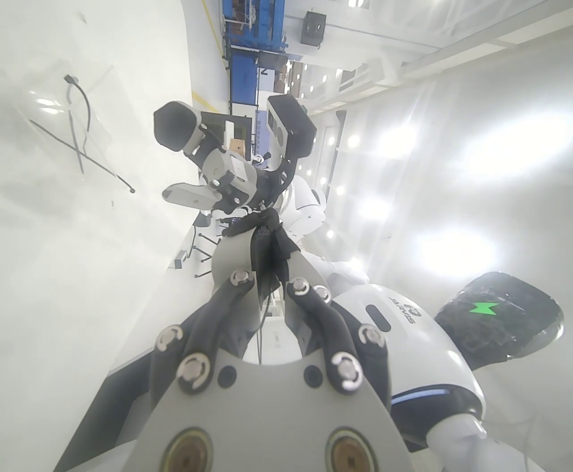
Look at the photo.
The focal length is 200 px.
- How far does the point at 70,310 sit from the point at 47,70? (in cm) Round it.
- 24 cm
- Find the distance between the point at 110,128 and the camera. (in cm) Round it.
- 27 cm
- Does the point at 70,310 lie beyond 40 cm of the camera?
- nope
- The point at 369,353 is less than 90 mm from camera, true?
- yep
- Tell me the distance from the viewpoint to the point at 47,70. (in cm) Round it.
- 19 cm
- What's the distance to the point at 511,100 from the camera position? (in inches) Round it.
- 118 in
